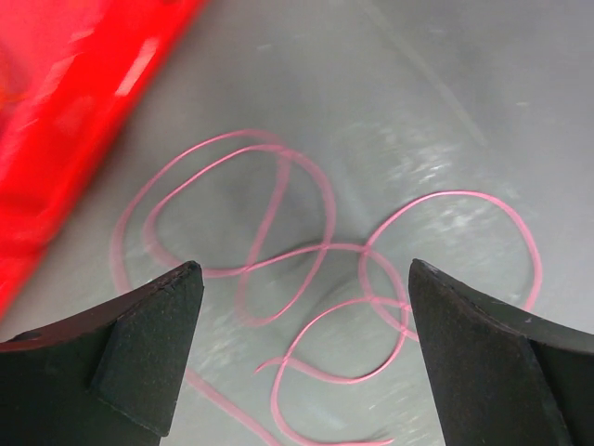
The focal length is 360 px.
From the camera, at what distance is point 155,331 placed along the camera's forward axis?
10.3 centimetres

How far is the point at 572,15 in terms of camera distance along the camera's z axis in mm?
164

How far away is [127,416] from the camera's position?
8.8 centimetres

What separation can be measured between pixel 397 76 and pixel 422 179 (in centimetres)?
4.9

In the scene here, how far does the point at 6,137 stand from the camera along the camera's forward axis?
0.117 metres

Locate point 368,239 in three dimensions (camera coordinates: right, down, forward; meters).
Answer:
(0.033, 0.008, 0.177)

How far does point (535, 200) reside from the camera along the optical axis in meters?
0.179

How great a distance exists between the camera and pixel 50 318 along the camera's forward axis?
0.175 metres

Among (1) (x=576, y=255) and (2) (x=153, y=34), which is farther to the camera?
(1) (x=576, y=255)

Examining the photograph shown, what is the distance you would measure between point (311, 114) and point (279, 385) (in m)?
0.137

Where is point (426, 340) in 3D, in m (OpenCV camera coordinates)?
(0.043, 0.040, 0.125)

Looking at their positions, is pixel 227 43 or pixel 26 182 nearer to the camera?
pixel 26 182

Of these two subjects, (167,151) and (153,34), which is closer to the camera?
(153,34)

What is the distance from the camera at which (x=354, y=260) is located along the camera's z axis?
7.04 inches

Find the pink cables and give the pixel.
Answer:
(312,255)

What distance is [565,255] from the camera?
18.5cm

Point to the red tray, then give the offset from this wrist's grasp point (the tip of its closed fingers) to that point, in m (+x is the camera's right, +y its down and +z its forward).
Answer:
[66,112], offset (-0.080, -0.056, -0.028)

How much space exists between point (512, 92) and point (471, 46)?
1.16 inches

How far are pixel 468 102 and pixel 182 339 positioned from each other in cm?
15.9
